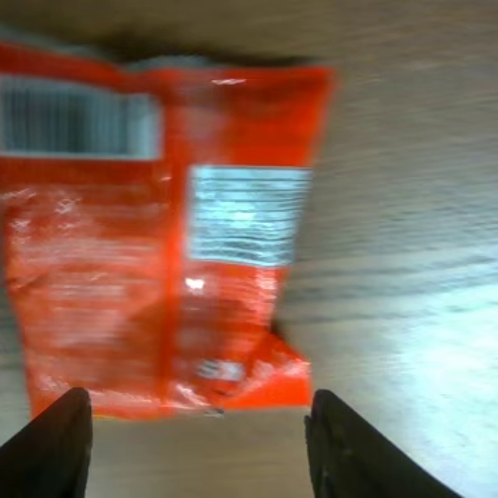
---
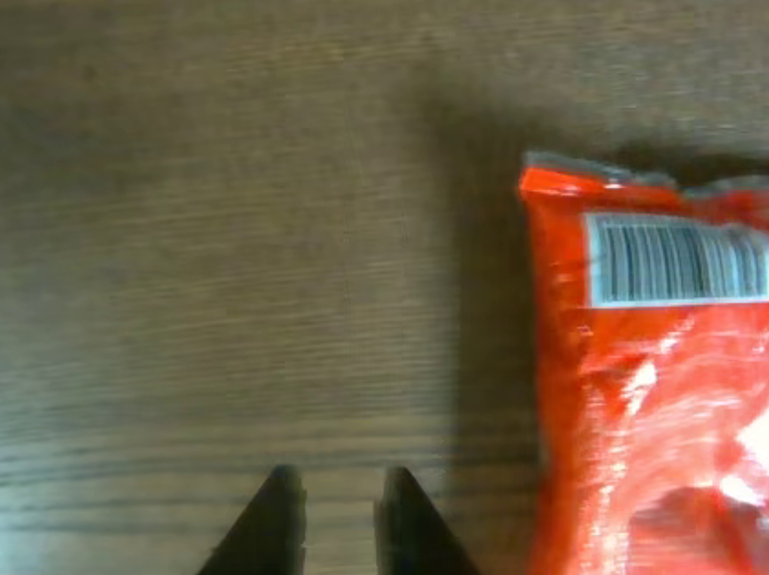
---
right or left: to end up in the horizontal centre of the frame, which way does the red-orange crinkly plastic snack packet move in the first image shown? Right
